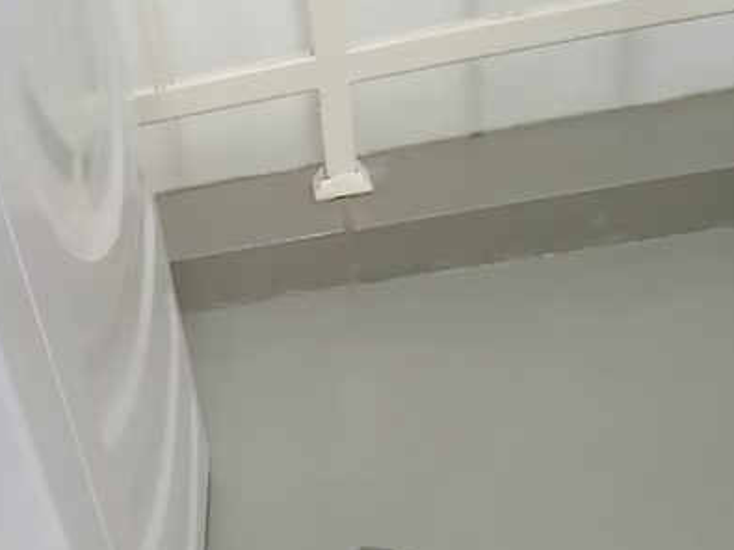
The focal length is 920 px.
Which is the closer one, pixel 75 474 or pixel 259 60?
pixel 75 474

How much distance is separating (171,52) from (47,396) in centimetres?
84.7

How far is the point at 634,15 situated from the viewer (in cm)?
118.9

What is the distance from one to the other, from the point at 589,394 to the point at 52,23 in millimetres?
597

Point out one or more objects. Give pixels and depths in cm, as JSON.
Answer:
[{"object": "white railing", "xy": [619, 0], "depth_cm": 117.9}]

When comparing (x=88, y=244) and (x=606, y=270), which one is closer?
(x=88, y=244)

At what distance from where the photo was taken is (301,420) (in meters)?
0.897

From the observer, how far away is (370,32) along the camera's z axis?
3.903 feet

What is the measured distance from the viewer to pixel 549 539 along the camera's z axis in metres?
0.720

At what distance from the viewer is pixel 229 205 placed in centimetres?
119.2

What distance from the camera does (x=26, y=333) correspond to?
34.7 cm

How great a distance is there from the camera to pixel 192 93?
3.669 ft

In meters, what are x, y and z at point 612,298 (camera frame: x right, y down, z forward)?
(0.243, 0.029, 1.033)

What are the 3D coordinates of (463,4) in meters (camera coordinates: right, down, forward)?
(0.102, -0.314, 1.197)

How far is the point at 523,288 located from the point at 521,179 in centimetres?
15.3

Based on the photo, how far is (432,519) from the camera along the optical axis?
2.475ft

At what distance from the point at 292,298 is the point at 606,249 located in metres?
0.353

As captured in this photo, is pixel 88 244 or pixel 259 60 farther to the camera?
pixel 259 60
